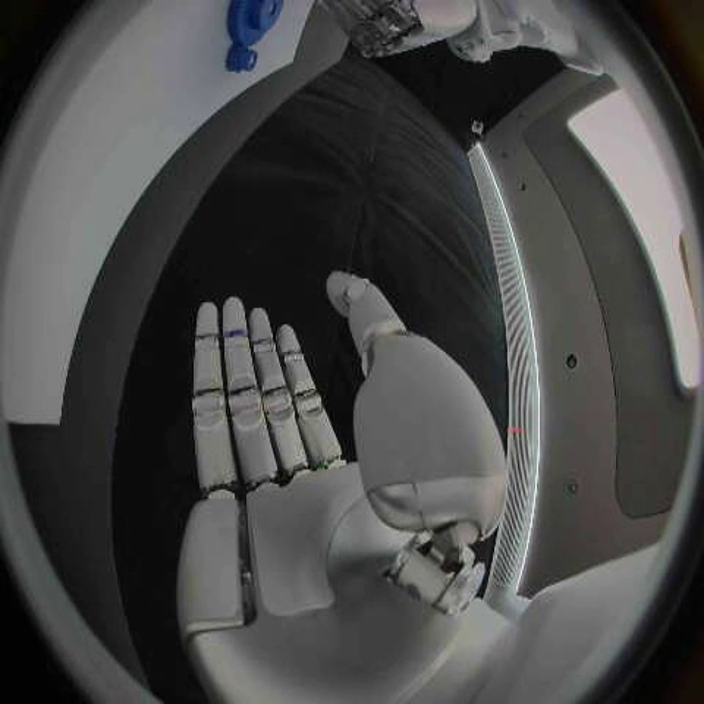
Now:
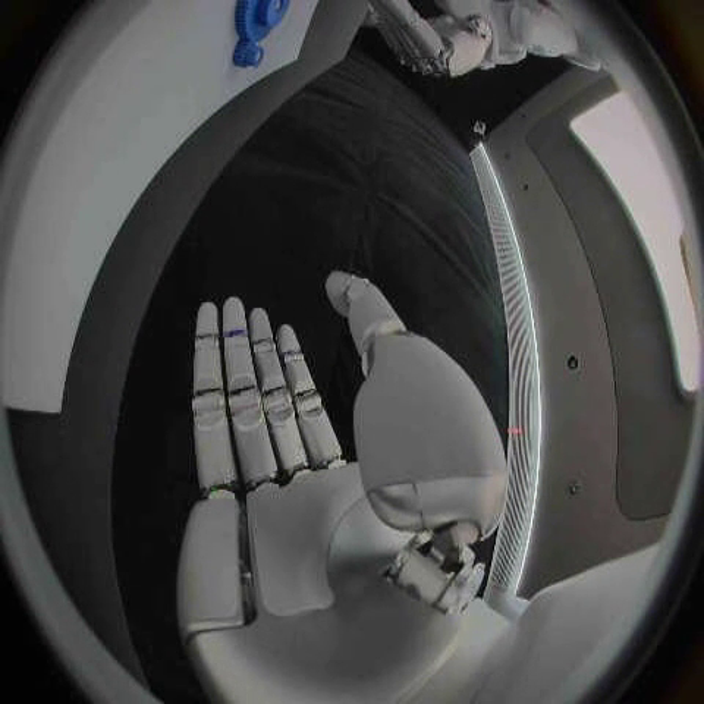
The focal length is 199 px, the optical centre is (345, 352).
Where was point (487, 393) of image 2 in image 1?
[487, 393]
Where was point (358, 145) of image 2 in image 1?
[357, 147]
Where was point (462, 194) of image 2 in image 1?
[460, 195]
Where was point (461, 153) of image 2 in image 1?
[459, 153]
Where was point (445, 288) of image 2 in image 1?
[443, 288]
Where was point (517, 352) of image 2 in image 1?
[515, 351]
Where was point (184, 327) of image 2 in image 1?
[183, 328]
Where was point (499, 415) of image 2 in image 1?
[499, 415]
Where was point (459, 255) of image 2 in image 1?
[458, 256]
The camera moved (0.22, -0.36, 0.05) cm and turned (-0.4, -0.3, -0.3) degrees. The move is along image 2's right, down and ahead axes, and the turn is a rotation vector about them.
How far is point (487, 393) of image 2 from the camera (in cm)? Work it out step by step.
Match in image 1: (487, 393)
Lens distortion: too large to triangulate
Depth ~ 97.9 cm
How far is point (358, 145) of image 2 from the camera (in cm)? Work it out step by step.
Match in image 1: (357, 147)
Lens distortion: small
With the camera's turn undone = (357, 147) rotated by (0.4, 0.3, 0.3) degrees = (359, 144)
Shift in x = 359 - 358 = 1 px, too small to triangulate
Depth ~ 75.9 cm
